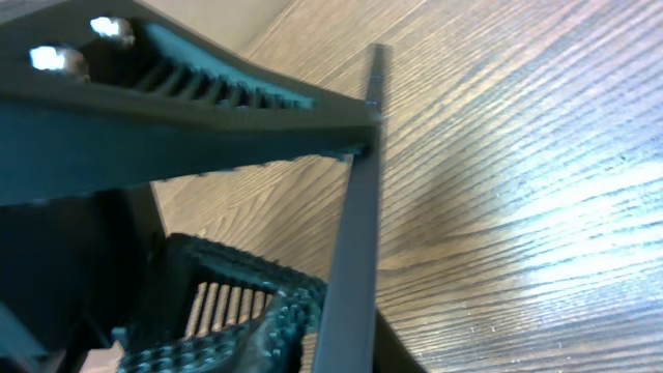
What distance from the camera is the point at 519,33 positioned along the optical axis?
25.5cm

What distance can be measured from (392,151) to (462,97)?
0.234 feet

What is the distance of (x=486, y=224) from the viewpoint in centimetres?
23.3

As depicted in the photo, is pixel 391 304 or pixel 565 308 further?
pixel 391 304

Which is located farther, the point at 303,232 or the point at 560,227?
the point at 303,232

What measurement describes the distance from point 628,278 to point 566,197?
0.174ft

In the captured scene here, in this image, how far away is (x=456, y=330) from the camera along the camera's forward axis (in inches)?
8.93

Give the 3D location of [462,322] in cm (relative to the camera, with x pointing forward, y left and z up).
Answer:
(22.6, -9.0, -9.3)

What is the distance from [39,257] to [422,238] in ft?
0.76

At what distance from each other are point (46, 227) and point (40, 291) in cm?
1.4

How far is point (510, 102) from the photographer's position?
0.25 meters

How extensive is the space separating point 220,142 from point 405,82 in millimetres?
278

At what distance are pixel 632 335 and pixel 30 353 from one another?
9.89 inches

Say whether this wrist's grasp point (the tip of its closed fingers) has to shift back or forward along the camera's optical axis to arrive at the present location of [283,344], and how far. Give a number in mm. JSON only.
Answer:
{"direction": "back", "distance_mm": 32}

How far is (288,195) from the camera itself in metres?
0.36

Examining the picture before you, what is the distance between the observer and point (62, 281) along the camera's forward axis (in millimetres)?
80

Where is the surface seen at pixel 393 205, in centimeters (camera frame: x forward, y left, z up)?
(28.2, -5.4, -1.7)

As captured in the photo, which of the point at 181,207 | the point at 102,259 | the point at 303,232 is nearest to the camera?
the point at 102,259

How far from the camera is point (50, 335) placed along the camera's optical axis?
77 mm

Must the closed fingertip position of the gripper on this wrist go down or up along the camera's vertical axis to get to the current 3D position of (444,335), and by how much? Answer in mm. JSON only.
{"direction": "down", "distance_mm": 69}

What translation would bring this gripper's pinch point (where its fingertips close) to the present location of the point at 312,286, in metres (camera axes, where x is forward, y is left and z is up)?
(0.037, 0.006, -0.005)

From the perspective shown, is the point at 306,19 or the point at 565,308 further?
the point at 306,19

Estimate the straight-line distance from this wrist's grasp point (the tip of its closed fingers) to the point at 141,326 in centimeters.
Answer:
6.8

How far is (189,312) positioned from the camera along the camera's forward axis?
12.4 cm

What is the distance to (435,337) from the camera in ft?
0.77

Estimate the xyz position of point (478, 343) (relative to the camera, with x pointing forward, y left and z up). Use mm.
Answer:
(217, -97, -103)

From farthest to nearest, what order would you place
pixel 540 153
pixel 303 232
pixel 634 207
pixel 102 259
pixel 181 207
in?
pixel 181 207 → pixel 303 232 → pixel 540 153 → pixel 634 207 → pixel 102 259
